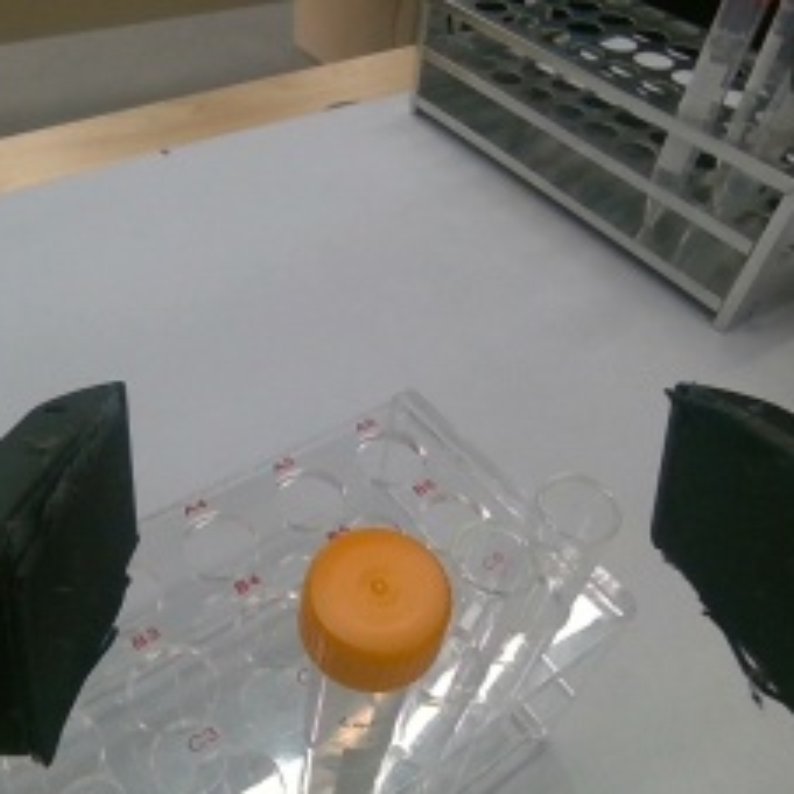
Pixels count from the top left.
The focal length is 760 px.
### Wider than 3cm? I mean the orange cap near <376, 592>.
No.

